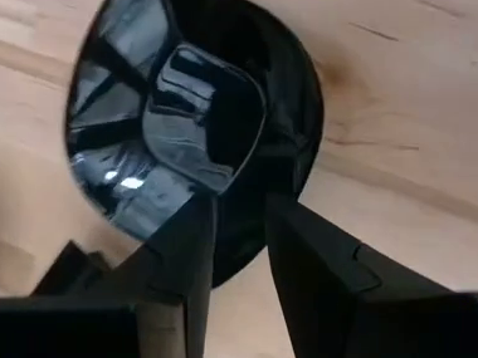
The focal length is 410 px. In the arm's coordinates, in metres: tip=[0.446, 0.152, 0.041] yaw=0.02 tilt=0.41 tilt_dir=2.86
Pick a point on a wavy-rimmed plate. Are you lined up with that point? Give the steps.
Wavy-rimmed plate: at (191, 137)
Going straight down, the gripper lands at: (261, 186)
Gap right in the picture: about -0.022 m
Gap up in the picture: about 0.014 m
Picture right, in the arm's axes = (cos(yaw), sin(yaw)) = (cos(0.02), sin(0.02)) = (1.000, 0.020)
Picture up, in the arm's axes = (-sin(yaw), cos(yaw)) = (-0.020, 1.000)
Move = gap right * picture right + gap up * picture up = -0.022 * (1.000, 0.020) + 0.014 * (-0.020, 1.000) = (-0.022, 0.014) m
Goal = tip + move = (0.446, 0.152) + (-0.022, 0.014) = (0.424, 0.166) m
Distance to move = sqrt((-0.022)^2 + 0.014^2) = 0.026 m
Lined up (within 0.02 m)? 0.026 >= 0.02, so no
